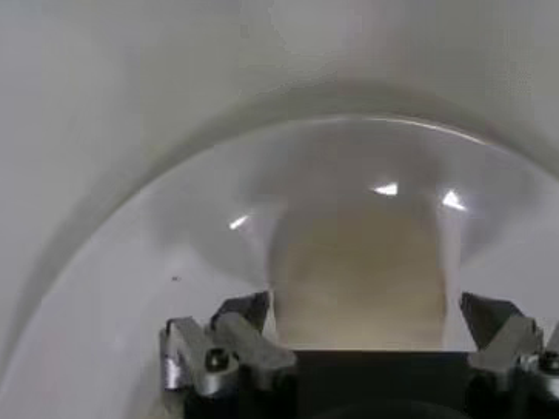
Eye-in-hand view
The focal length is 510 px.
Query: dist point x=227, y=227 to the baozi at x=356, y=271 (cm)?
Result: 6.3
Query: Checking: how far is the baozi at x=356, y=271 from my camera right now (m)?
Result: 0.237
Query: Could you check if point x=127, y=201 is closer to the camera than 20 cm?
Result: No
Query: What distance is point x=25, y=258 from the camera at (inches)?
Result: 9.6
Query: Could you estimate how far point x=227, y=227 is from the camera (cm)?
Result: 22.7
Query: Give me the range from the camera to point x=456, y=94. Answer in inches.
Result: 9.8
